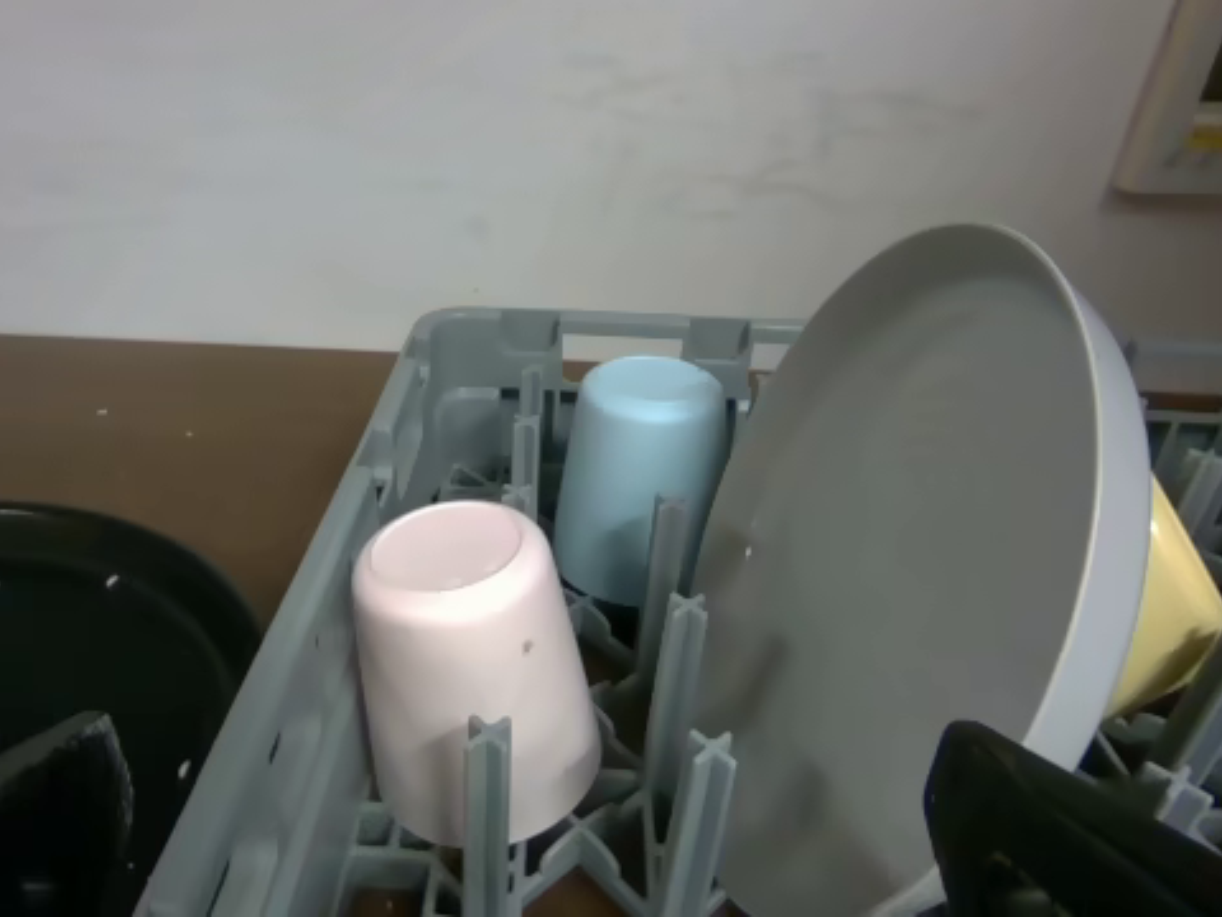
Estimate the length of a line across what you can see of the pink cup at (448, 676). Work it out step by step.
Actual size ~ 6.5 cm
Endpoints: (363, 693), (578, 652)
Size in pixels = sqrt((578 - 363)**2 + (693 - 652)**2) = 219 px
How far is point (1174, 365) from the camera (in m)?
0.416
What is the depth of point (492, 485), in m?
0.445
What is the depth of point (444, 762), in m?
0.236
